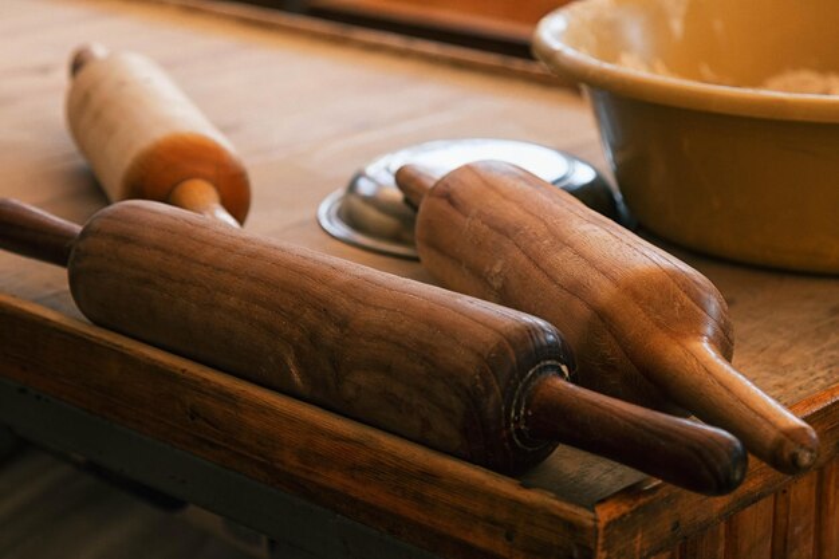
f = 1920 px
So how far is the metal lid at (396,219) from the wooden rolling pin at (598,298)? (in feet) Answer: 1 ft
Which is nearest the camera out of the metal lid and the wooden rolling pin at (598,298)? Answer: The wooden rolling pin.
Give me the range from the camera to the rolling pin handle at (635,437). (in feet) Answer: Roughly 3 ft.
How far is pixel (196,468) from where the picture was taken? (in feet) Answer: The depth is 4 ft.
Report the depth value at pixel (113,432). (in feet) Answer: It's about 4 ft away.
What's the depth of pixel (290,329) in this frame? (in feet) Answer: Looks like 4 ft.
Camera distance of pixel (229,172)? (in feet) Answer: Around 5 ft.
